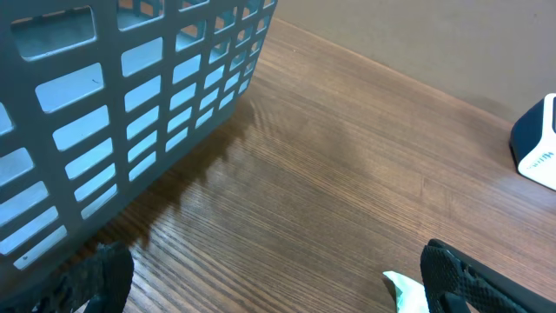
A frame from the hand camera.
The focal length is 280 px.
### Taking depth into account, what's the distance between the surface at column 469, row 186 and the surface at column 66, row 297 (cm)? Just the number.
42.7

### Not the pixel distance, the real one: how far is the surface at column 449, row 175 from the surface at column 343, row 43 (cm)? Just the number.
34.2

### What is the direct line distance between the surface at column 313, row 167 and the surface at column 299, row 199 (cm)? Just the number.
5.0

